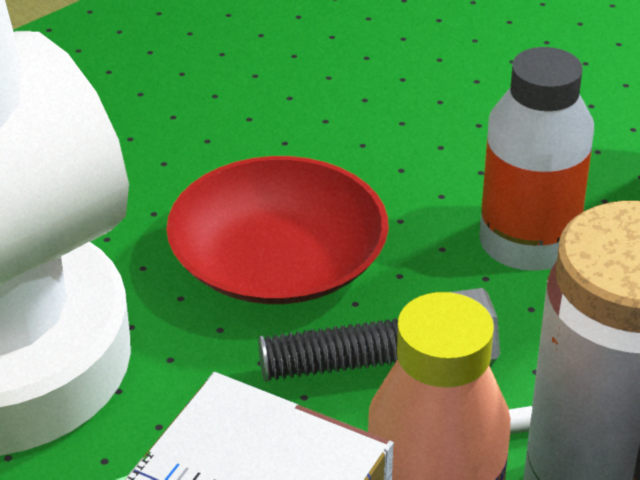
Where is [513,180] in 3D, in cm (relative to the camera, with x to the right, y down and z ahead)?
(8.5, -2.6, 70.4)

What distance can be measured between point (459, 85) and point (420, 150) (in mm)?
61

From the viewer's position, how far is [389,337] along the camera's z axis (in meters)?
0.668

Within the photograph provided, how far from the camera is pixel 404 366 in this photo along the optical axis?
506mm

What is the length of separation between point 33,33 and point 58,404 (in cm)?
14.7

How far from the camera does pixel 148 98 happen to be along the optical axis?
2.746 feet

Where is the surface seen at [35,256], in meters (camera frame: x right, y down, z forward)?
(-0.109, 0.006, 0.613)

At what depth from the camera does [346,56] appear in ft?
2.842

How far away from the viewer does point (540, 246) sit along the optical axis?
2.375 feet

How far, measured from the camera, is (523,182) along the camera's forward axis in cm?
70.2

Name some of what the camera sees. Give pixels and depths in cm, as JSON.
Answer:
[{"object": "bottle", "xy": [443, 394], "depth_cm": 50.5}]

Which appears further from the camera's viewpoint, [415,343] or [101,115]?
[101,115]

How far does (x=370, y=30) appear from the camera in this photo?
88.6 cm

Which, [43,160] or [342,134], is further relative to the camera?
[342,134]

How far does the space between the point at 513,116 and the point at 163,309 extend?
176 millimetres

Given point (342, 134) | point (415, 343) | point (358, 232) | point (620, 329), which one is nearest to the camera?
point (415, 343)

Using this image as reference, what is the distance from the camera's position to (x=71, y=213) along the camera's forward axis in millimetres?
610

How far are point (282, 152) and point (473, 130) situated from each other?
0.098 m
